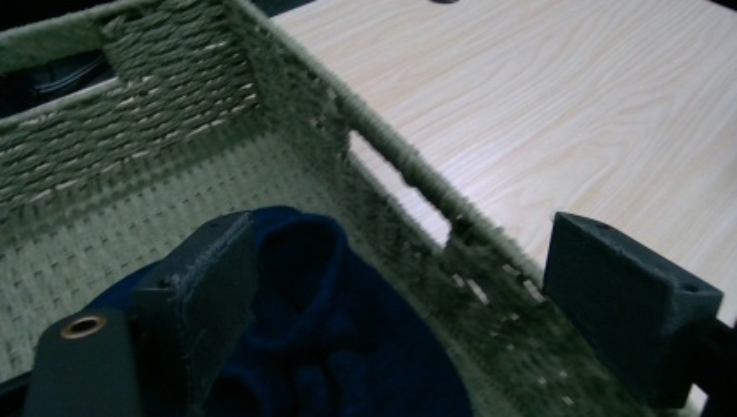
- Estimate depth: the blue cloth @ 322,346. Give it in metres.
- Roughly 0.180 metres.
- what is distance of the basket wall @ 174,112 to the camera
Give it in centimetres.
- It's 29.3 centimetres away.
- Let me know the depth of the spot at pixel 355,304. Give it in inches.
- 7.6 inches, roughly.
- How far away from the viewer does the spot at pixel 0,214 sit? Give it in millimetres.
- 268 millimetres, roughly.
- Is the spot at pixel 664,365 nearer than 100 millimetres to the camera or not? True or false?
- true
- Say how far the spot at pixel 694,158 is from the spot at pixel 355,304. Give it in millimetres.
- Around 330 millimetres.
